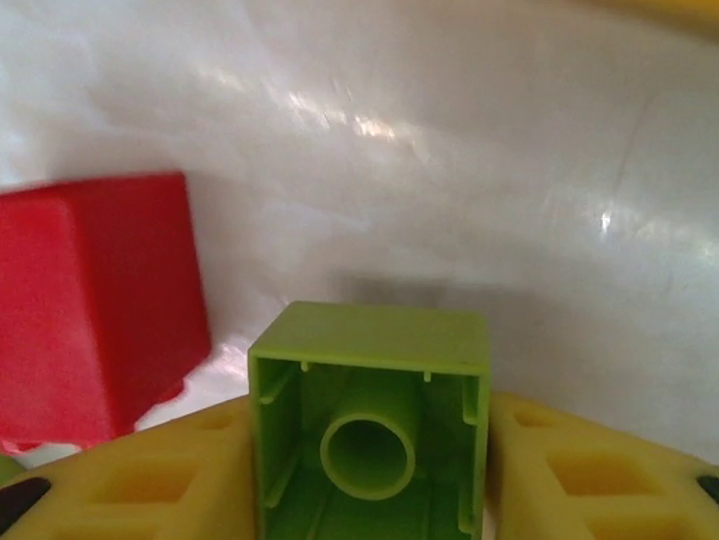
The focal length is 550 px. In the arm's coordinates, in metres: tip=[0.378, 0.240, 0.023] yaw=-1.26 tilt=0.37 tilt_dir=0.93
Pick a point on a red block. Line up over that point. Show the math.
Red block: at (63, 301)
Going straight down, the gripper lands at: (373, 420)
Error right in the image ≈ -0.041 m
Error up in the image ≈ 0.025 m
Image right, in the arm's axes = (cos(yaw), sin(yaw)) = (cos(-1.26), sin(-1.26)) = (0.306, -0.952)
Image up, in the arm's axes = (-sin(yaw), cos(yaw)) = (0.952, 0.306)
Move = error right × image right + error up × image up = -0.041 × (0.306, -0.952) + 0.025 × (0.952, 0.306) = (0.011, 0.047) m
Goal = tip + move = (0.378, 0.240) + (0.011, 0.047) = (0.389, 0.287) m
Length of the move = √(0.011² + 0.047²) = 0.048 m
Lined up before moving (within 0.02 m)? 0.048 ≥ 0.02, so no
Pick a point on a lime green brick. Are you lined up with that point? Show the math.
Lime green brick: at (371, 396)
Going straight down, the gripper lands at: (373, 420)
Error right in the image ≈ 0.002 m
Error up in the image ≈ 0.011 m
Image right, in the arm's axes = (cos(yaw), sin(yaw)) = (cos(-1.26), sin(-1.26)) = (0.306, -0.952)
Image up, in the arm's axes = (-sin(yaw), cos(yaw)) = (0.952, 0.306)
Move = error right × image right + error up × image up = 0.002 × (0.306, -0.952) + 0.011 × (0.952, 0.306) = (0.011, 0.001) m
Goal = tip + move = (0.378, 0.240) + (0.011, 0.001) = (0.389, 0.241) m
Length of the move = √(0.011² + 0.001²) = 0.011 m
Lined up (within 0.02 m)? 0.011 < 0.02, so yes
